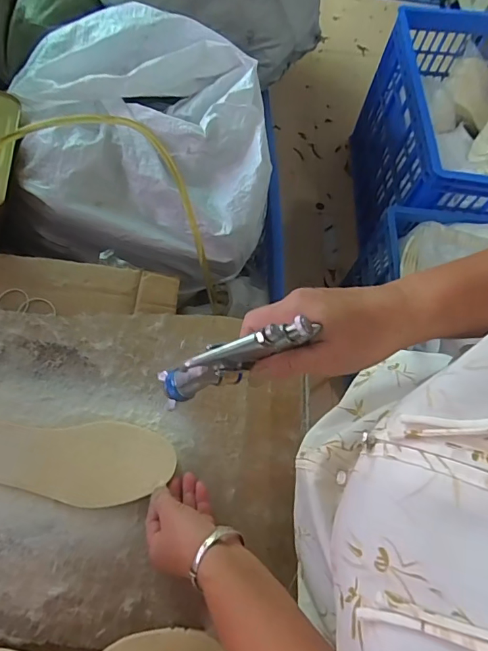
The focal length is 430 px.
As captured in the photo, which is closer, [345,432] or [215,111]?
[345,432]

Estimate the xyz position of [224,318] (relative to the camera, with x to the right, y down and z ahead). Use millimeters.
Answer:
(-30, -10, 603)

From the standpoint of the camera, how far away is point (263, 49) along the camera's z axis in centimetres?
100.1

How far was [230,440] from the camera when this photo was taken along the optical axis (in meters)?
0.55

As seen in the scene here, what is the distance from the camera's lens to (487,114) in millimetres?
1530

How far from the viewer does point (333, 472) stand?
0.41 m

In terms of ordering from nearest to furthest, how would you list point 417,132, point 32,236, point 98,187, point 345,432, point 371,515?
point 371,515 → point 345,432 → point 98,187 → point 32,236 → point 417,132

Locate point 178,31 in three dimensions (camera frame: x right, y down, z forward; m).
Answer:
(-0.114, -0.510, 0.716)

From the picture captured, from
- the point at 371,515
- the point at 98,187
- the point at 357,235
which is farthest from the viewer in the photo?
the point at 357,235

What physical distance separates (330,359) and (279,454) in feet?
0.90

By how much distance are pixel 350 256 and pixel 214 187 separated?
3.215 feet

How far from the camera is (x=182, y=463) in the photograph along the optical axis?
0.52 metres

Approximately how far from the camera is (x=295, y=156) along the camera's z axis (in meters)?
1.70

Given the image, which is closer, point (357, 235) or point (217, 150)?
point (217, 150)

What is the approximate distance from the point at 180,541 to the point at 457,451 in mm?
272

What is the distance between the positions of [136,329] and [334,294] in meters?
0.33

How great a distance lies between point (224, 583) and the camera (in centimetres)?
36.5

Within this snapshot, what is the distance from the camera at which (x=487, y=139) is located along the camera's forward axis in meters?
1.33

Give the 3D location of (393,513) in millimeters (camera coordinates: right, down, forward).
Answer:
(78, 100, 245)

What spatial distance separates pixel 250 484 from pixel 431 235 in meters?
0.78

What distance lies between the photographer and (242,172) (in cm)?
69.1

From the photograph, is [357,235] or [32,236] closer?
[32,236]

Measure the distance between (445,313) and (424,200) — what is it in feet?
3.16
